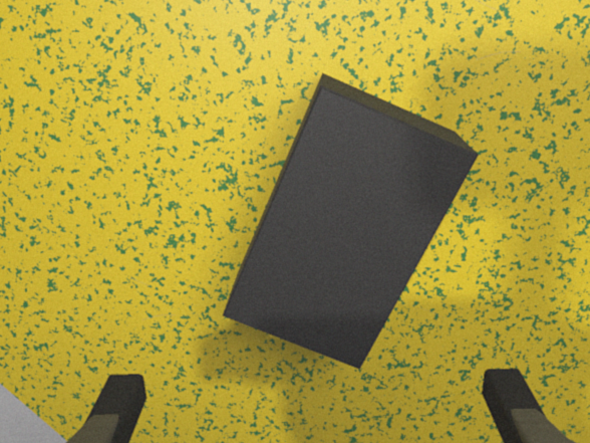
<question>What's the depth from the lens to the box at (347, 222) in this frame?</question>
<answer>roughly 20.0 cm</answer>
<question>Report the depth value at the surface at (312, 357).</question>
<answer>roughly 27.0 cm</answer>
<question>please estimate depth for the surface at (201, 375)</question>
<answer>roughly 27.7 cm</answer>
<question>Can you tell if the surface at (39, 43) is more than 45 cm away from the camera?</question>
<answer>no</answer>
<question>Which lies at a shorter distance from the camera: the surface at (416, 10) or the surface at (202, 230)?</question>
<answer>the surface at (416, 10)</answer>
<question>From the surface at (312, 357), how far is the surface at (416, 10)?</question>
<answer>roughly 16.2 cm</answer>
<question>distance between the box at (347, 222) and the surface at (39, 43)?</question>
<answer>roughly 14.4 cm</answer>
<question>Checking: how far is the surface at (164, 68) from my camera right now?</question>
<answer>roughly 22.5 cm</answer>
